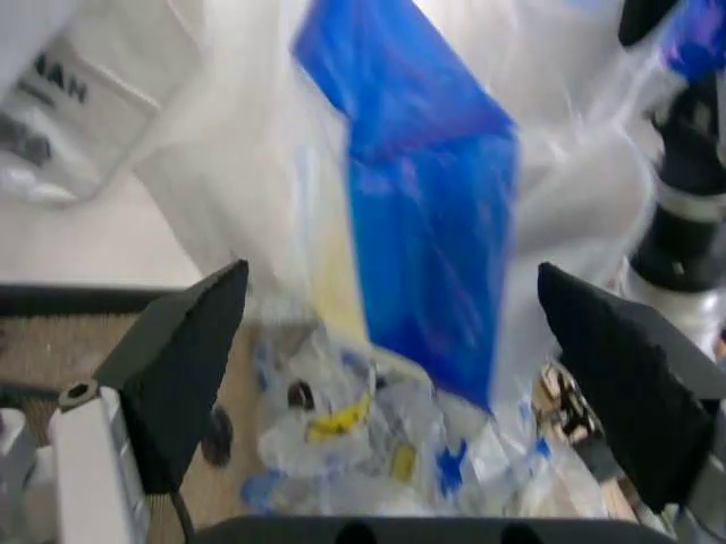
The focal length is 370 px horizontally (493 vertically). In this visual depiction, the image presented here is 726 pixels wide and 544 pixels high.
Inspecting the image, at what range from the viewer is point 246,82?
1.432 ft

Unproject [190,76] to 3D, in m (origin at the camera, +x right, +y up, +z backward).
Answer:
(-0.187, 0.161, -0.392)

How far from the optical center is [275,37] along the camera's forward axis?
41.8 centimetres

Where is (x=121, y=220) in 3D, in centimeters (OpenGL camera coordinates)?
(-31.1, 5.2, -46.6)

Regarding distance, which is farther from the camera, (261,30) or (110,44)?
(261,30)

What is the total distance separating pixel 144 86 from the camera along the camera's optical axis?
354 millimetres

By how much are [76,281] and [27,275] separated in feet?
0.167

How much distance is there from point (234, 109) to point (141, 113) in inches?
4.32

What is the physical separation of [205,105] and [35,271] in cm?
26.5

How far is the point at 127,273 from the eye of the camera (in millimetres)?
530

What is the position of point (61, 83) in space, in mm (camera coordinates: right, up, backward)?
(-270, 129, -323)

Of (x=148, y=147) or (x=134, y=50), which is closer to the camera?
(x=134, y=50)

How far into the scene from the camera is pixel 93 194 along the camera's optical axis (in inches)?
15.90

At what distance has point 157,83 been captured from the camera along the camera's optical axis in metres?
0.358

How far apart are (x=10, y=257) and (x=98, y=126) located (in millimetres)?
181

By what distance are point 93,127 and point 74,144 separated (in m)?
0.024

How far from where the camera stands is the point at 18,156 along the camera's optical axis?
0.344 meters

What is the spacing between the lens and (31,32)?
0.873 ft

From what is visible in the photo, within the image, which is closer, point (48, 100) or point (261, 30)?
point (48, 100)

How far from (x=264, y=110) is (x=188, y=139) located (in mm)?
98

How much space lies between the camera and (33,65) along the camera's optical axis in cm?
30.6
